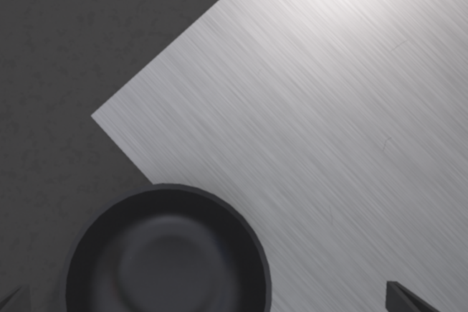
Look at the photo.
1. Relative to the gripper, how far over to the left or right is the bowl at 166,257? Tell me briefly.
About 0.9 in to the left, I think.
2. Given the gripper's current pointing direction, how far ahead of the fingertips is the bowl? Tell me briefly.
4.3 in ahead.
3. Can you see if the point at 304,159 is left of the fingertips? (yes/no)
no
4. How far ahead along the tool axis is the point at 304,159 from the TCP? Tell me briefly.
4.9 in in the pointing direction.
